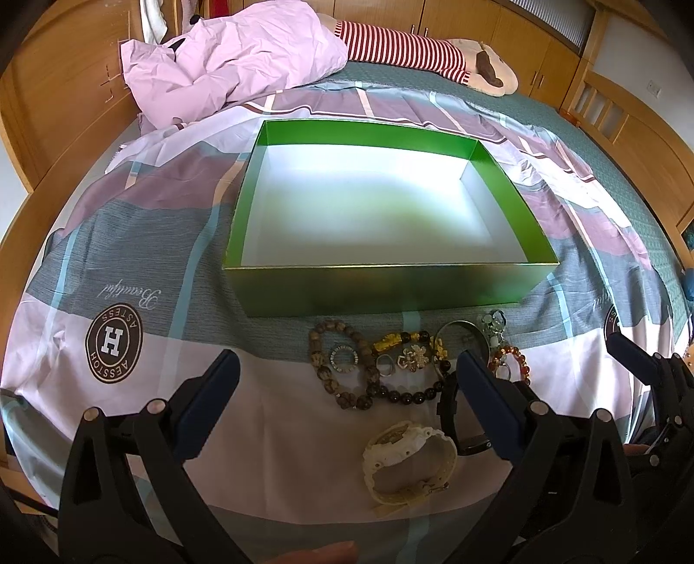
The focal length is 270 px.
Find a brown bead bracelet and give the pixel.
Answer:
(321, 373)

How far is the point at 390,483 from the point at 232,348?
0.524ft

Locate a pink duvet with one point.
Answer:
(225, 56)

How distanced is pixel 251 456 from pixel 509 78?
1.315m

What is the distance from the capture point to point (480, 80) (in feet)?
2.268

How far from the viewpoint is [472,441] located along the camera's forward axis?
6.57 inches

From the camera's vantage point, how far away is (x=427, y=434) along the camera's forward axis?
0.142 meters

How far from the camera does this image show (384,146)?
297mm

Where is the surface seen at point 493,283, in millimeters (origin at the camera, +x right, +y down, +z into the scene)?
(121, 5, 199)

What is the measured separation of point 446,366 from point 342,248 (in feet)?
0.474

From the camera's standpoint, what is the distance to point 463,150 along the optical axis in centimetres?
30.3

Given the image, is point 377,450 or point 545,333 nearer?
point 377,450

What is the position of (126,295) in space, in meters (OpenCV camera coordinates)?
(-0.224, 0.019, 0.201)

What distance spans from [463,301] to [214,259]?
0.768 feet

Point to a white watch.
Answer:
(412,460)

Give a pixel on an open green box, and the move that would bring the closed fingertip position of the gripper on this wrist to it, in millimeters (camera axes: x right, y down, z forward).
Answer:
(381,293), offset (25, -24, 60)

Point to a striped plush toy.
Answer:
(433,52)

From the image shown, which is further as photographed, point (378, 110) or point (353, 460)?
point (378, 110)

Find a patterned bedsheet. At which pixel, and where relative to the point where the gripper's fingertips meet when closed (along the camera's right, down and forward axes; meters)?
[130,268], offset (-0.232, -0.044, 0.087)

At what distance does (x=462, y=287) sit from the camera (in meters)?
0.197

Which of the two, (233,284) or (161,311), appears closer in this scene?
(233,284)

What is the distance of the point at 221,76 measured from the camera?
352mm

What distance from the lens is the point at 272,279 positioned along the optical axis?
6.37 inches
